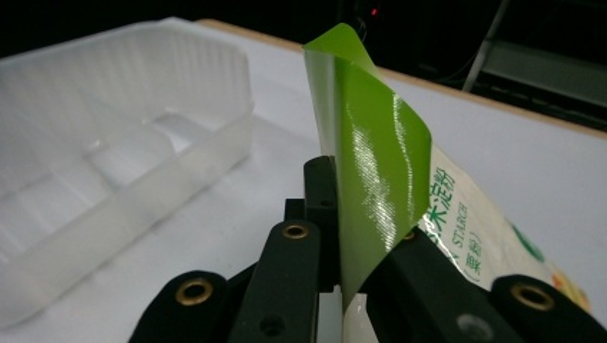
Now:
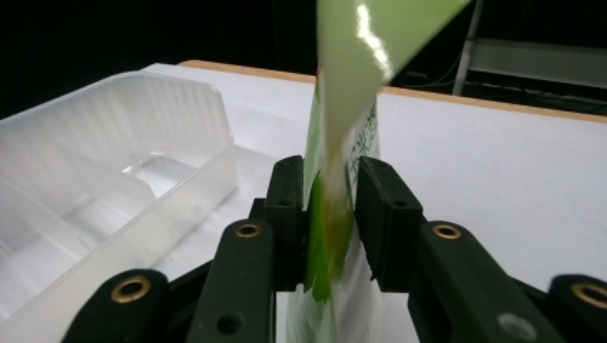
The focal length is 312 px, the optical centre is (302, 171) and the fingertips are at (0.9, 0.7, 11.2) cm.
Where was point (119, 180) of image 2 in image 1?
[137, 131]
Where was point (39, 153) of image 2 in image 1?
[57, 92]
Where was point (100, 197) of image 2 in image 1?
[114, 146]
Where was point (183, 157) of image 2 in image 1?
[198, 118]
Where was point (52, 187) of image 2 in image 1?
[67, 129]
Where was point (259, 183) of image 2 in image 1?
[271, 153]
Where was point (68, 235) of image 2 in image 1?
[88, 177]
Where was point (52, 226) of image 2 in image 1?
[68, 167]
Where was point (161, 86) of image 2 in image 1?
[185, 42]
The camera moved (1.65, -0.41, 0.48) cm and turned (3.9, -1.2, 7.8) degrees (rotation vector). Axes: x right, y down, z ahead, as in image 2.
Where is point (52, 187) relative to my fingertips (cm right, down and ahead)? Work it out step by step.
Match in image 1: (67, 129)
Lens distortion: small
Corrected for the turn = (67, 129) rotated by (-3.9, 1.2, -7.8) degrees = (76, 182)
Shift in x = 76 − 52 = 24 px
Pixels from centre = 76 − 302 = -226 px
Depth = (focal length × move right − pixels from centre × move ahead) / shift = (312 × 1.65 − (-226) × 0.48) / 24 = (514.8 − (-108.48)) / 24 = 623.28 / 24 = 26.0 cm
Right of the camera ≈ -21.1 cm
Down from the camera ≈ 1.4 cm
Offset = (right, down, depth) − fingertips = (-21.1, 1.4, 26.0) − (0.9, 0.7, 11.2) = (-22.0, 0.7, 14.8) cm
Between the fingers? no
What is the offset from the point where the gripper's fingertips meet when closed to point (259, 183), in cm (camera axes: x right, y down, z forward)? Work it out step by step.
Match in image 1: (271, 153)
Lens distortion: small
Corrected for the turn = (271, 153) rotated by (-3.9, 1.2, -7.8) degrees = (277, 178)
Shift in x = 277 − 259 = 18 px
Pixels from centre = 277 − 302 = -25 px
Depth = (focal length × move right − pixels from centre × move ahead) / shift = (312 × 1.65 − (-25) × 0.48) / 18 = (514.8 − (-12)) / 18 = 526.8 / 18 = 29.3 cm
Right of the camera = (x − centre x) × depth / focal length = (259 − 302) × 29.3 / 312 = -4.0 cm
Down from the camera = (y − centre y) × depth / focal length = (183 − 171) × 29.3 / 312 = 1.1 cm
Offset = (right, down, depth) − fingertips = (-4.0, 1.1, 29.3) − (0.9, 0.7, 11.2) = (-4.9, 0.4, 18.1) cm
Between the fingers? no
